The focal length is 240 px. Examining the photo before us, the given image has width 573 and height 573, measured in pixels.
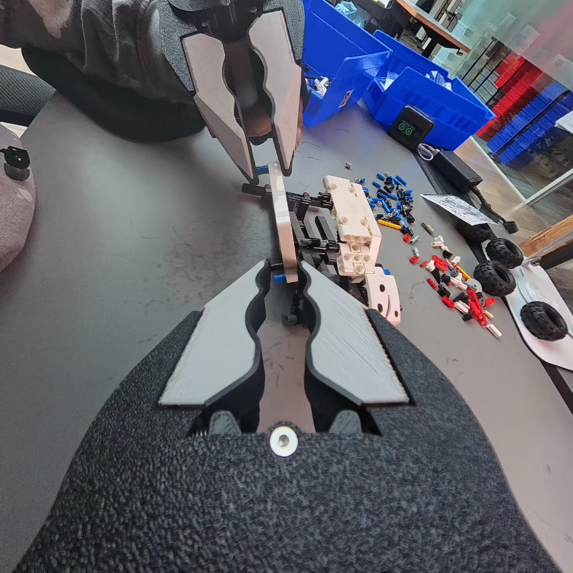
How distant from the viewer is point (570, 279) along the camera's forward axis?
7.801ft

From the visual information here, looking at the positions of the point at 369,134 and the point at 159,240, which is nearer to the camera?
the point at 159,240

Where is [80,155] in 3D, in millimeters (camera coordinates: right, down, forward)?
(-189, -120, 220)

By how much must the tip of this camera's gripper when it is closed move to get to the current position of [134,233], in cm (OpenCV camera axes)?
(-12.7, -3.0, 4.8)

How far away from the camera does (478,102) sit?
0.601 m

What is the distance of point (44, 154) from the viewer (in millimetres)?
207

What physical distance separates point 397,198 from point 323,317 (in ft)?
1.251

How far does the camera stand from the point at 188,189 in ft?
0.811

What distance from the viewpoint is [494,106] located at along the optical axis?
3875mm

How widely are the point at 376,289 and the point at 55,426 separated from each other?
0.651ft

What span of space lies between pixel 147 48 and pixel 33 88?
0.215 m

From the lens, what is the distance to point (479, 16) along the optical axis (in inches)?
157.59

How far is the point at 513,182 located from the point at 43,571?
498.3cm

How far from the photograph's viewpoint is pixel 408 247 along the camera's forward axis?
34.0 centimetres

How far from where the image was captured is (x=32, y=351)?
0.461 feet

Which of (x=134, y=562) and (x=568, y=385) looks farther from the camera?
(x=568, y=385)

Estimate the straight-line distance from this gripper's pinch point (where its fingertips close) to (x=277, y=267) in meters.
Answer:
0.006

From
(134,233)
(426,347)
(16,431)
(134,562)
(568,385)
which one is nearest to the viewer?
(134,562)

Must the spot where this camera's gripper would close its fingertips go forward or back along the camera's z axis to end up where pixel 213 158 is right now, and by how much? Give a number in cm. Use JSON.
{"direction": "forward", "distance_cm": 13.2}

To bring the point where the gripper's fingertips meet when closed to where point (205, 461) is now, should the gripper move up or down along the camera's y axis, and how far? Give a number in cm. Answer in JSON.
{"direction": "down", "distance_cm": 5.0}

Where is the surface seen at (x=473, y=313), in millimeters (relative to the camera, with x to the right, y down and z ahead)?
(240, 34, 308)

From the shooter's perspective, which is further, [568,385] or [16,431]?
[568,385]

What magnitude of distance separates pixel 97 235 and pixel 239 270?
114 mm

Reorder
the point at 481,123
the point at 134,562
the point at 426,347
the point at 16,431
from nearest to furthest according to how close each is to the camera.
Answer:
the point at 134,562, the point at 16,431, the point at 426,347, the point at 481,123

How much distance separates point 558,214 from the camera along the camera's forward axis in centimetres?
334.3

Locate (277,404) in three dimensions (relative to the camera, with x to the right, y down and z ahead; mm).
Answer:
(-7, 86, 174)

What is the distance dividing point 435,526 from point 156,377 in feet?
0.230
